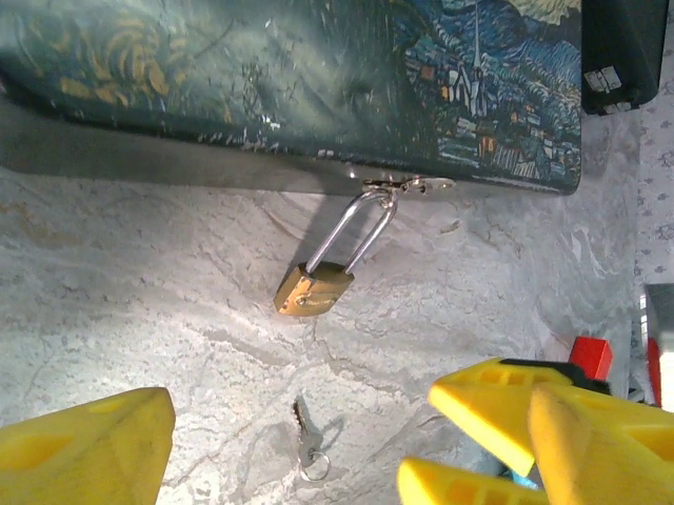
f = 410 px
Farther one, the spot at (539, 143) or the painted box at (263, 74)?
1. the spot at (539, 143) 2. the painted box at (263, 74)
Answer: 1
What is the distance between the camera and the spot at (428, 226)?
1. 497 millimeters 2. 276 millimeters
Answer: 2
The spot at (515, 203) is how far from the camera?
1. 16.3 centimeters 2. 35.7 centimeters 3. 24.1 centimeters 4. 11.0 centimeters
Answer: 2
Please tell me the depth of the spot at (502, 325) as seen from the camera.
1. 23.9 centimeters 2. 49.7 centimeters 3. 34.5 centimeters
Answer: 3
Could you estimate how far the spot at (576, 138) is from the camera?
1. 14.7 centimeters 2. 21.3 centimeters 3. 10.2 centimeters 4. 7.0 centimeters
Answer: 2
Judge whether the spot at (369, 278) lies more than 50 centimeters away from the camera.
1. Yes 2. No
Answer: 2
